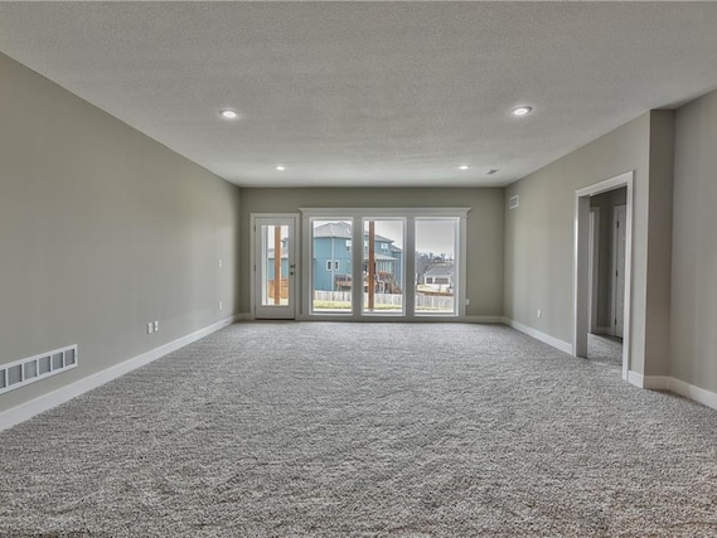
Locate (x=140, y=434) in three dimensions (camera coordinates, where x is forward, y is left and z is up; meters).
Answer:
(2.39, 1.42, -1.07)

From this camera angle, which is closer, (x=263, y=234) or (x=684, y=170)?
(x=684, y=170)

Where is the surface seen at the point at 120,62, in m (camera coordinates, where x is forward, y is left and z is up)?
(2.50, 1.62, 1.40)

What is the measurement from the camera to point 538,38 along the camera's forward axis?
2266 millimetres

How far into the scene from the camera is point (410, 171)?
5.68m

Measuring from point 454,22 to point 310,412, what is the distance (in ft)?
8.81

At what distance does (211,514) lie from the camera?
64.8 inches

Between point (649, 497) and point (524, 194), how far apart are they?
16.4ft

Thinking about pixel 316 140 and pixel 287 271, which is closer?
pixel 316 140

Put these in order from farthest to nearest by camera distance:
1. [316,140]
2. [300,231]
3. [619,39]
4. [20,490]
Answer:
[300,231] → [316,140] → [619,39] → [20,490]

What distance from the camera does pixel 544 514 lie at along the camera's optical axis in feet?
5.59

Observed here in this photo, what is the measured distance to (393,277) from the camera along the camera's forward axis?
7072 mm

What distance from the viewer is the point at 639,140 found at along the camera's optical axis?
3.51 metres

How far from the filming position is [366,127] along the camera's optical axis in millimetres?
3772

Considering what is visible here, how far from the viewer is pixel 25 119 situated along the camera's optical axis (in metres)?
2.59

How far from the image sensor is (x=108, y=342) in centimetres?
349

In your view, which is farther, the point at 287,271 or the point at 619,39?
the point at 287,271

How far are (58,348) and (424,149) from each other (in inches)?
161

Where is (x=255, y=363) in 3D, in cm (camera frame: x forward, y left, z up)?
(409, 114, -104)

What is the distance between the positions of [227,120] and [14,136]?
1614 millimetres

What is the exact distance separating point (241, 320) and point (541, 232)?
208 inches

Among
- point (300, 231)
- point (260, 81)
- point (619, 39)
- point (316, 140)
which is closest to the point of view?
point (619, 39)

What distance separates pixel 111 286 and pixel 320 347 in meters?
2.47
